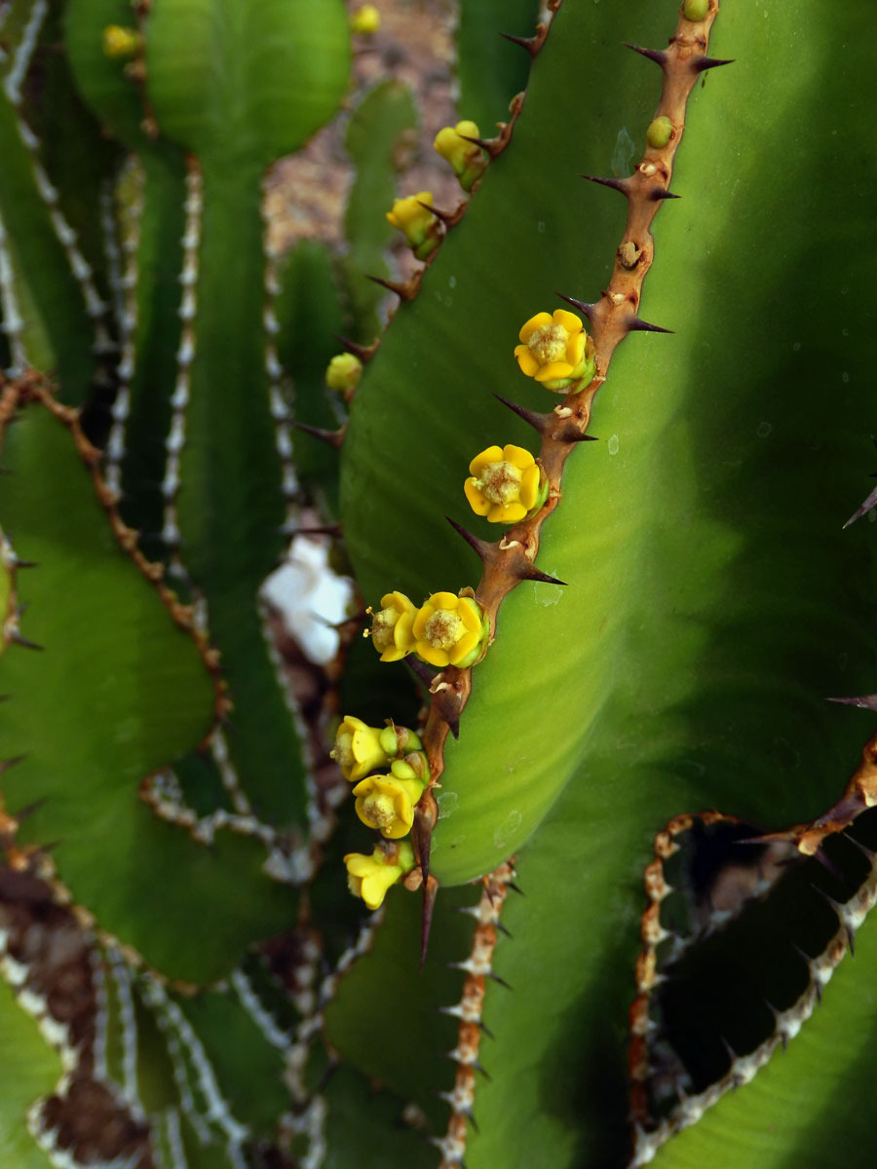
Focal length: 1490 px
How far does the yellow flower cluster at pixel x=380, y=799 sit from the point at x=780, y=302? Measure in cm.
Answer:
9.1 cm.
What is the distance between the camera and the thorn at pixel x=427, y=916? Measure in cm.
Answer:
21.1 cm.
Is the green fleshy leaf-like segment at pixel x=239, y=492 or is the point at x=597, y=348 the farther one from the camera?
Answer:
The green fleshy leaf-like segment at pixel x=239, y=492.
What is the depth value of the yellow flower at pixel x=504, y=484? Measure in cm.
Answer:
18.6 cm.
From this vantage point, how far off is the yellow flower cluster at pixel x=380, y=799? Measure in cm.
Answer:
18.9 cm.
The point at x=425, y=353 is it farther from camera than the point at x=186, y=254?
Answer:
No.
